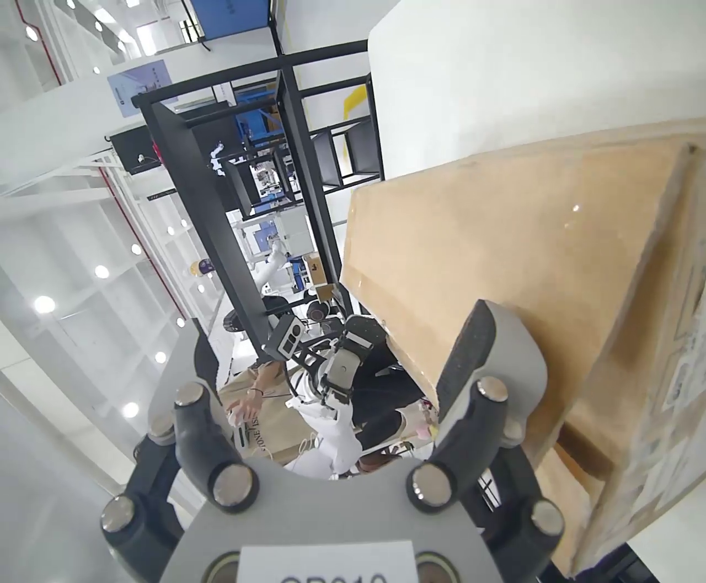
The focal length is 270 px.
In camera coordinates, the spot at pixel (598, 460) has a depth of 89 millimeters.
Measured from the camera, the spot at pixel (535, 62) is 215 millimeters away.
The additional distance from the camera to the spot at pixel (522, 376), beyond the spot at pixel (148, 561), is 22 millimeters.
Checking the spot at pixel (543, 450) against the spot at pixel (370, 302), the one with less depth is the spot at pixel (543, 450).
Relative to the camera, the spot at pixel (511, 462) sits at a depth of 72 millimeters.
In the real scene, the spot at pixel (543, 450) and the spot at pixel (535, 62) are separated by 306 millimeters, point to point.
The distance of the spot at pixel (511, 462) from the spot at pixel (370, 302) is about 190 millimeters.
